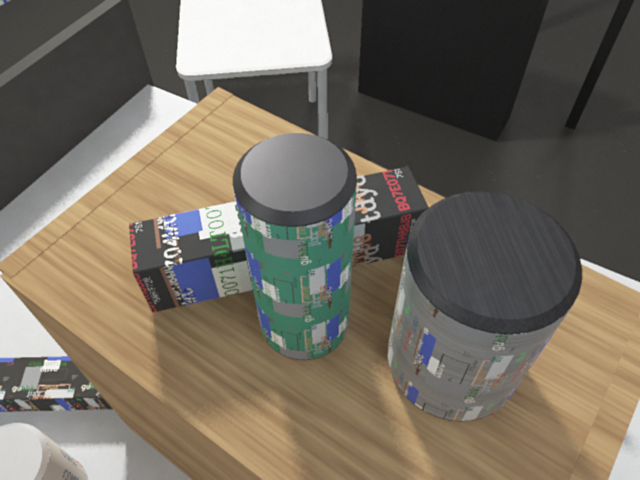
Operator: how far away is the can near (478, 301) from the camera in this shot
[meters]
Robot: ~0.228 metres.
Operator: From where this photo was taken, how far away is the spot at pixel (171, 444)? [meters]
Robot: ~0.455 metres.
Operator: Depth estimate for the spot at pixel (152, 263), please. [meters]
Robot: ~0.320 metres.
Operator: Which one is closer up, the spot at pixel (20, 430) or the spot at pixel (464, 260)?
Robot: The spot at pixel (464, 260).
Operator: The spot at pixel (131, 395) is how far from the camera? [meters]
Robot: ~0.388 metres.
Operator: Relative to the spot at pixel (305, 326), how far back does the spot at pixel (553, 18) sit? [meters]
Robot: ~2.215 metres.
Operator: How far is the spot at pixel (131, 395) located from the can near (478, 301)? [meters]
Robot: ~0.262 metres.
